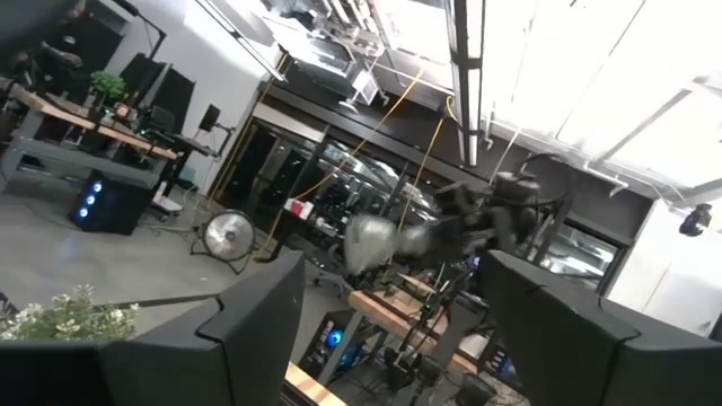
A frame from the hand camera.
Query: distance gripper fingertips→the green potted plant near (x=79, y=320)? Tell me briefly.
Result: It measures 41.4 cm.
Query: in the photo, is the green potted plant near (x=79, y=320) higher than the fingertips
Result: No.
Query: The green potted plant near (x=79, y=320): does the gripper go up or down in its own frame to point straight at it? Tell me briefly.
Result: Move down.
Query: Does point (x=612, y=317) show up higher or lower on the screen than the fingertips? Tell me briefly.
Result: In the frame, point (x=612, y=317) appears lower than the fingertips.
